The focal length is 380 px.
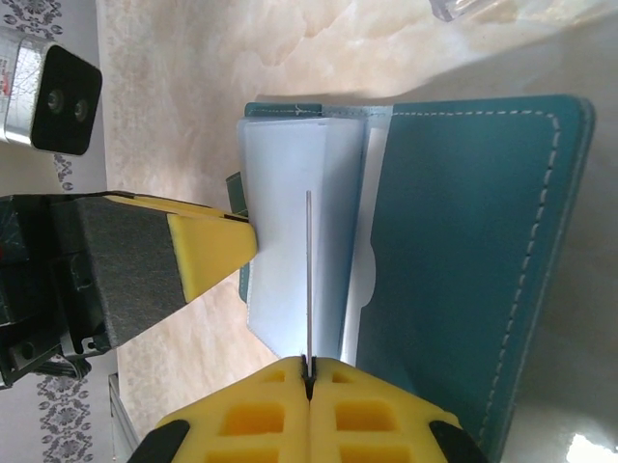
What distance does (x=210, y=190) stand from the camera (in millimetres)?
245

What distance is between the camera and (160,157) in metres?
0.326

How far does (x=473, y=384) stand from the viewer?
7.8 cm

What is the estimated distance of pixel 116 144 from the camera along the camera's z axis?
47.4 centimetres

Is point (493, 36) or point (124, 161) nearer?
point (493, 36)

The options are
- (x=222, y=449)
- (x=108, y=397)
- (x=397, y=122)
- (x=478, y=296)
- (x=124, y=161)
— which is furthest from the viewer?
(x=108, y=397)

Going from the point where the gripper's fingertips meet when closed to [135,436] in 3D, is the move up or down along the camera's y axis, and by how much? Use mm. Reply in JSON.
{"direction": "down", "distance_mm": 240}

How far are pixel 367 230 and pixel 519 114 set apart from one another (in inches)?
2.32

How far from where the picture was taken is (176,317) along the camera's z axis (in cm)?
32.5

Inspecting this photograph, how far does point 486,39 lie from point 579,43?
2.2cm

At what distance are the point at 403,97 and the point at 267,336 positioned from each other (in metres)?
0.112

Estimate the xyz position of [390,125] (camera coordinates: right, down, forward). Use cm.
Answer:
(2.4, -3.3, 11.3)

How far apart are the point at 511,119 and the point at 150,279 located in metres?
0.130

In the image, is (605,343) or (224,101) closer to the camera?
(605,343)

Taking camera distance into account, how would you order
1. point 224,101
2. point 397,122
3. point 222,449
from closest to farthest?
point 222,449 < point 397,122 < point 224,101

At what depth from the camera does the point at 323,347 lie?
134 mm

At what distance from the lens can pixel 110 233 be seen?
144mm

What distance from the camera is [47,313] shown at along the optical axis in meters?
0.151

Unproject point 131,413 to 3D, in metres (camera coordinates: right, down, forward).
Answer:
(-0.246, 0.246, 0.521)

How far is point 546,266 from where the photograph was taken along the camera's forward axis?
0.067 m

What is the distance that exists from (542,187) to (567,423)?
59 millimetres

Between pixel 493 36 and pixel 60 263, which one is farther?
pixel 60 263

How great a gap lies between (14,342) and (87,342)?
0.024 meters

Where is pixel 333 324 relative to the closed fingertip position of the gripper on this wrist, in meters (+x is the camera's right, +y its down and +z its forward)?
(0.008, -0.004, 0.042)

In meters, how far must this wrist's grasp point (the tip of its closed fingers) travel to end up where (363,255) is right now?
0.047

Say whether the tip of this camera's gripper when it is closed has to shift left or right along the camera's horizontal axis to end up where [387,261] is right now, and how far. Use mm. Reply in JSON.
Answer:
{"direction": "right", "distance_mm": 23}

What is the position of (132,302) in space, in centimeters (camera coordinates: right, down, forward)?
(-6.9, 2.6, 14.7)
